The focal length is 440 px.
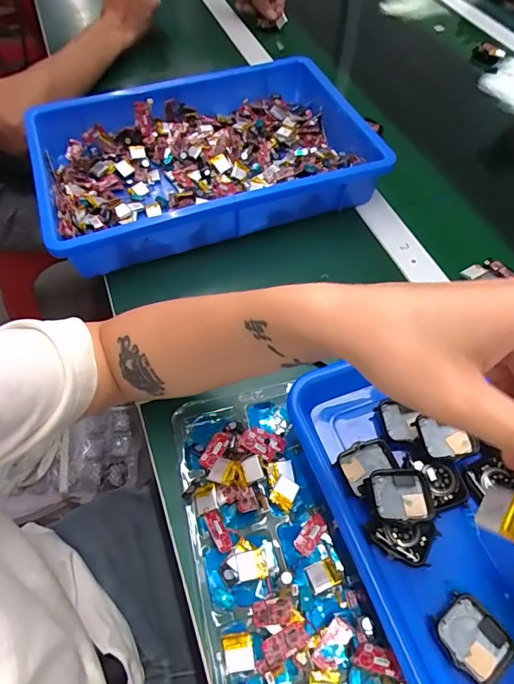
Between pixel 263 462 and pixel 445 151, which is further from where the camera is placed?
pixel 445 151

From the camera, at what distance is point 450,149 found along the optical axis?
1500 mm

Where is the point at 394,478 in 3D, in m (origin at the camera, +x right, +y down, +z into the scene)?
(0.098, 0.098, 0.315)

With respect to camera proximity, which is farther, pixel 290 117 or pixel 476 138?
pixel 476 138

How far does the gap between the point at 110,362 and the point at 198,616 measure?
0.182m

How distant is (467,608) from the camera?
0.281m

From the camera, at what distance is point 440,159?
5.012 ft

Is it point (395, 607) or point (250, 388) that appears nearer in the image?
point (395, 607)

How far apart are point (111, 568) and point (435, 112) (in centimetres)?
155.3

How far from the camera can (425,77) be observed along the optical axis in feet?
4.392

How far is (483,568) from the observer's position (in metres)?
0.298

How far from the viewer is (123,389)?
0.324m

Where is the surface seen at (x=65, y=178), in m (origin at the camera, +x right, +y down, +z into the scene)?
(-0.229, -0.195, 0.526)

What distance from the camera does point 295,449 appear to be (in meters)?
0.355

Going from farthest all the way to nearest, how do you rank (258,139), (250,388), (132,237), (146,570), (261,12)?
(261,12) > (258,139) > (146,570) > (132,237) > (250,388)

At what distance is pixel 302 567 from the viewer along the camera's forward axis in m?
0.305

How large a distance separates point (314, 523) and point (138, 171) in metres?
0.454

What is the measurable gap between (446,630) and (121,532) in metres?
0.338

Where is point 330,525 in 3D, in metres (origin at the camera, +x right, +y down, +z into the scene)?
(0.053, 0.133, 0.319)

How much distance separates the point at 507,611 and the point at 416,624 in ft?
0.200

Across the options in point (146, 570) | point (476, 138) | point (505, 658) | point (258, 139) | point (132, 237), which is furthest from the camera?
point (476, 138)

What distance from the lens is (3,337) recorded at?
28.1 cm

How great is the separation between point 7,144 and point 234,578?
614 millimetres
